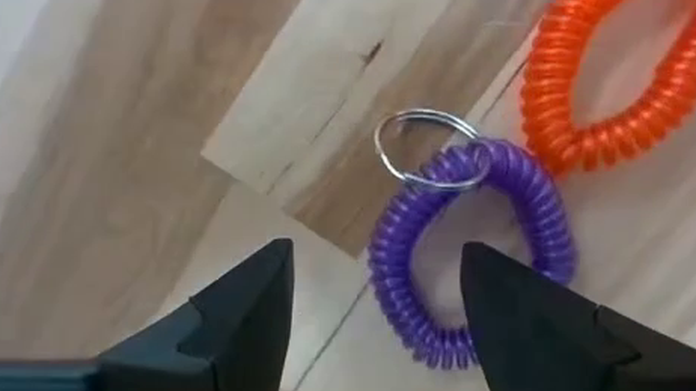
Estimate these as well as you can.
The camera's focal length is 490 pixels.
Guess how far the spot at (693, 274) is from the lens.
Roughly 4.5in from the viewpoint.
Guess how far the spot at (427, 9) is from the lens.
Roughly 3.9in from the viewpoint.
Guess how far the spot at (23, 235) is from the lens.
Roughly 4.3in from the viewpoint.
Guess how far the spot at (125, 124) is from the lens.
Roughly 4.1in from the viewpoint.
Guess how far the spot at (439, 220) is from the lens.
Roughly 4.3in from the viewpoint.
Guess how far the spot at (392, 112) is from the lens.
Roughly 4.1in from the viewpoint.
